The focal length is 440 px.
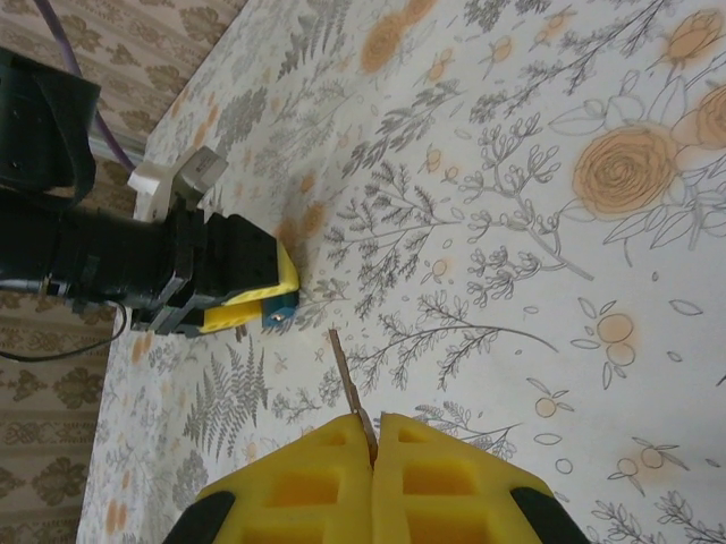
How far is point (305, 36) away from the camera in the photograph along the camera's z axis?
431mm

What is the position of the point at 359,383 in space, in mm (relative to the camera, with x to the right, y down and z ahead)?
(-4, 68, 267)

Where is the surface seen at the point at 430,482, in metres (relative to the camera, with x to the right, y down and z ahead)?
(0.011, 0.035, 0.074)

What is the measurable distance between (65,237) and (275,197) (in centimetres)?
18.7

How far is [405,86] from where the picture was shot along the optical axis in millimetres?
299

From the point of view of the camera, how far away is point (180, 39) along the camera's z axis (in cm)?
66.4

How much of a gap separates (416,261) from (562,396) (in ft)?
0.351

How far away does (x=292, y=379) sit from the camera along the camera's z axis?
0.320 m

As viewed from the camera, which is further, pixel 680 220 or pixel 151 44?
pixel 151 44

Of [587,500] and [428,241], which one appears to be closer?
[587,500]

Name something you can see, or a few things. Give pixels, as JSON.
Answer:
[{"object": "key", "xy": [353, 399]}]

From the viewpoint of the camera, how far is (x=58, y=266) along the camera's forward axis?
0.238m

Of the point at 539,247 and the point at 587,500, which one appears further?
the point at 539,247

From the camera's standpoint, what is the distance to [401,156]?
0.285m

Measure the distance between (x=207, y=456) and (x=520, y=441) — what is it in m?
0.302

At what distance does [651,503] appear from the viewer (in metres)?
0.149

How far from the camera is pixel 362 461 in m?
0.072

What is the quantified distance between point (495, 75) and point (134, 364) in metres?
0.575
